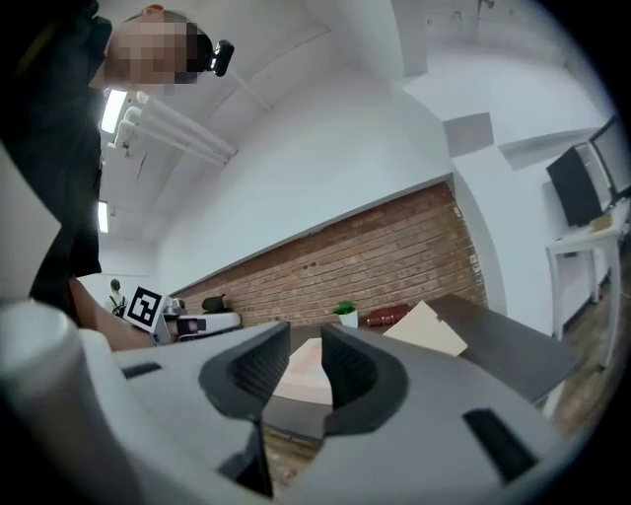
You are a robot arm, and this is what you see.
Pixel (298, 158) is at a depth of 111 cm.
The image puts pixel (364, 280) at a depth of 93 cm.
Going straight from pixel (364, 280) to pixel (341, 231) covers 38 cm.
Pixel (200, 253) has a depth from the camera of 168 cm.
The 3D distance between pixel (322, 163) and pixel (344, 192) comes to 31 cm.
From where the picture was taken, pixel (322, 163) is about 100 cm away.
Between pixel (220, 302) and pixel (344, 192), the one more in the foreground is pixel (344, 192).
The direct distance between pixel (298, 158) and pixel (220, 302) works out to 156 cm.
